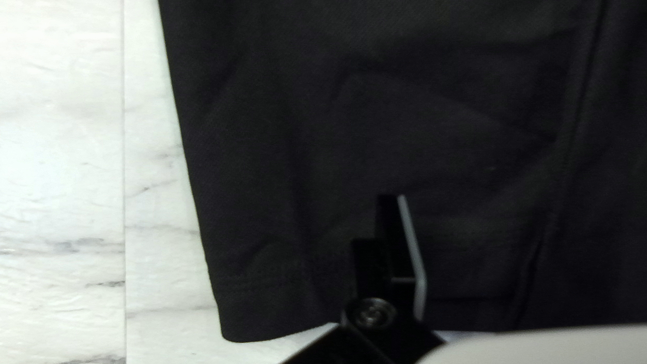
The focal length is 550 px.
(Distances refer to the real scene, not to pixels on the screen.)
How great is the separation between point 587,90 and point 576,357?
11.7cm

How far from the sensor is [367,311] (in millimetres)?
106

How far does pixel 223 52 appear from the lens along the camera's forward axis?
0.544ft

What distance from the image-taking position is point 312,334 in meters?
0.21

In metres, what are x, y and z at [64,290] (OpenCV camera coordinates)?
(-0.098, 0.041, 0.206)

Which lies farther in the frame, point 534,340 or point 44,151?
point 44,151

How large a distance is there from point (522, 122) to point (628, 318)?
0.289 feet

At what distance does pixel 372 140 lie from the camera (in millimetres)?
177

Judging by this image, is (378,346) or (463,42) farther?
(463,42)

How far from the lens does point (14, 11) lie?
0.17m

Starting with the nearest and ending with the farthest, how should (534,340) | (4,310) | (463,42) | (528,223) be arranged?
(534,340)
(463,42)
(528,223)
(4,310)

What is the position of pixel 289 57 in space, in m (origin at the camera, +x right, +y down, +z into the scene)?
(-0.010, -0.038, 0.169)

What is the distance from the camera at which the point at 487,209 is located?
18.4cm

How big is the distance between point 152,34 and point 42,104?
4.4 centimetres

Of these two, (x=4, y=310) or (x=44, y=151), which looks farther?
(x=4, y=310)

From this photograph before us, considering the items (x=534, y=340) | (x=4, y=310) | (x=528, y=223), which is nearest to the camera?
(x=534, y=340)

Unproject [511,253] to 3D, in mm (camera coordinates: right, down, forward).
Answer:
(65, 25, 188)

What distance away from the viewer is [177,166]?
0.18 m

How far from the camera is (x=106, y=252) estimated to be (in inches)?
7.84

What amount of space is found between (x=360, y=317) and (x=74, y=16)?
0.420 feet

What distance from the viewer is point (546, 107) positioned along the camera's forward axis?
0.17 m

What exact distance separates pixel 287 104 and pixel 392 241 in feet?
0.23

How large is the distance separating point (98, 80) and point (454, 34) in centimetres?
11.1
